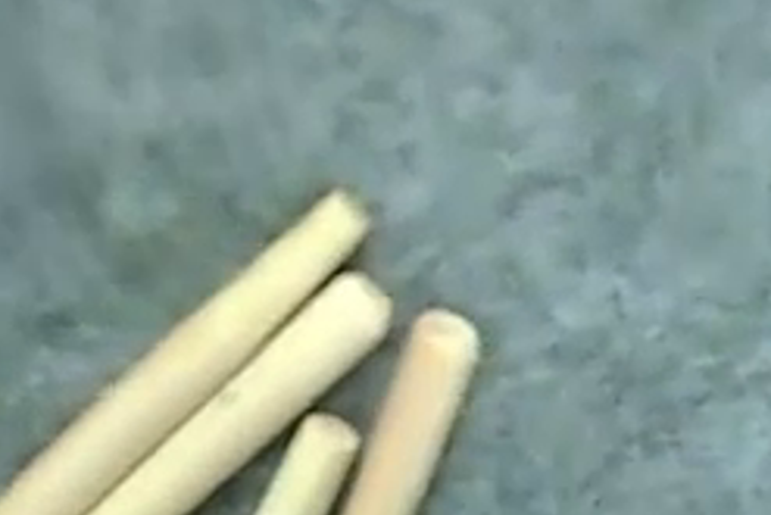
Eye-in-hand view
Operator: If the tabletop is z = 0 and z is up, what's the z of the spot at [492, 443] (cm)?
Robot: About 0.0 centimeters
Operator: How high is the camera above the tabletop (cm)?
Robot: About 9.9 centimeters
